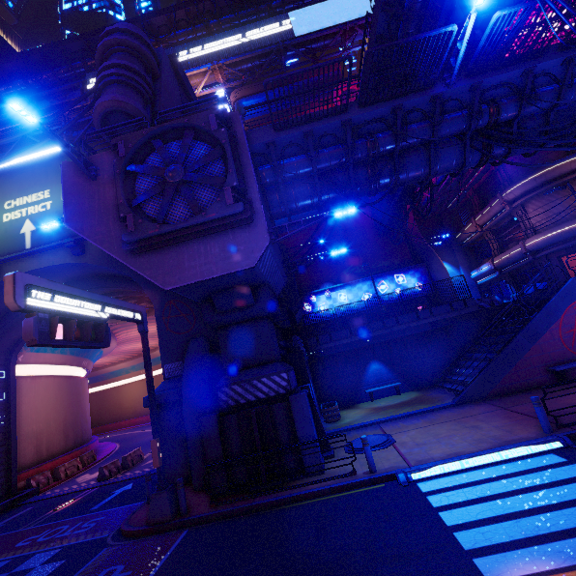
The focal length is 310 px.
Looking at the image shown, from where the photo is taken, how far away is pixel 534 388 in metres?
14.7

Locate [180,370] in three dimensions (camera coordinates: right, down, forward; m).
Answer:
(-5.19, 3.98, 14.94)

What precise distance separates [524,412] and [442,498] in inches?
264

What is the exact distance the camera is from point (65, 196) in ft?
38.5

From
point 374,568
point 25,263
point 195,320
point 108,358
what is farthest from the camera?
point 108,358

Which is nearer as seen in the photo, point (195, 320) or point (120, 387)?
point (195, 320)

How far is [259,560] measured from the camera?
23.1 feet

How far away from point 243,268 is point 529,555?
361 inches

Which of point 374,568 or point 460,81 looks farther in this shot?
point 460,81

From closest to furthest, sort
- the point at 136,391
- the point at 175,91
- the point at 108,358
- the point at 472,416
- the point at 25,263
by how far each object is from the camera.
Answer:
the point at 472,416
the point at 25,263
the point at 175,91
the point at 108,358
the point at 136,391

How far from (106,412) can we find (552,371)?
6642cm

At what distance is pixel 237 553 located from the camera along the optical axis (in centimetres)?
753

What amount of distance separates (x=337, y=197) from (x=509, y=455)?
1097 cm

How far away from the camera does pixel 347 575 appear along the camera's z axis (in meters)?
5.87

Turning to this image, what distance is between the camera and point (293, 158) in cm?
1284

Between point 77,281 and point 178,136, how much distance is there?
13408 millimetres

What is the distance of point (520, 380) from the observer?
15.1m

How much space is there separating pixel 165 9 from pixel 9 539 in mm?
49729

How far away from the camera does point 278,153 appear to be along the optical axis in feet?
42.0

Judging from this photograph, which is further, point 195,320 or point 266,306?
point 195,320

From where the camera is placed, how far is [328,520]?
7988 mm

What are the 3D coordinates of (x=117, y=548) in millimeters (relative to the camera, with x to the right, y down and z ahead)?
(-5112, 7802, 9355)

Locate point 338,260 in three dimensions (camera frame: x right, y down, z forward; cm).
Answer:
(515, -281, 3141)
